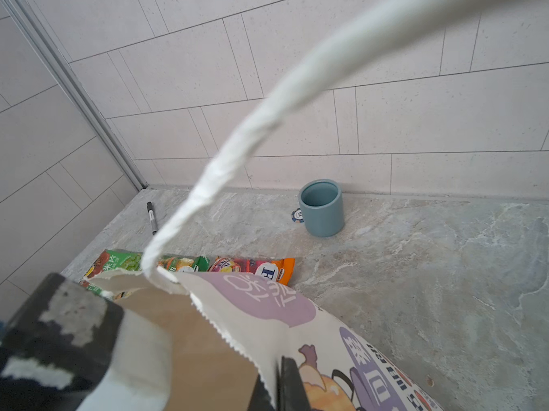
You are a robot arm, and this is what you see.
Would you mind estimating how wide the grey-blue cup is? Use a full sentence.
The estimated width of the grey-blue cup is 71 millimetres.
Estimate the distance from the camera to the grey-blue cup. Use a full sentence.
The estimated depth of the grey-blue cup from the camera is 461 millimetres.
